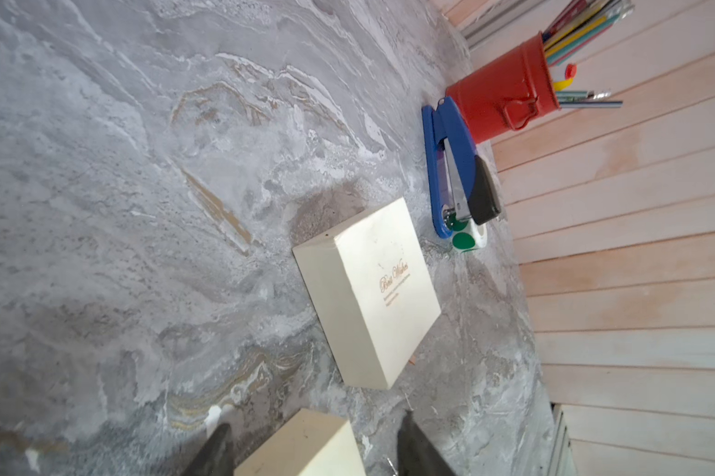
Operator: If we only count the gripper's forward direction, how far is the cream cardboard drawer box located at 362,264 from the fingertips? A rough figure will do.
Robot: 10cm.
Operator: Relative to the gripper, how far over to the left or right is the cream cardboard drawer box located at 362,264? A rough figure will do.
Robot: Roughly 3cm to the right.
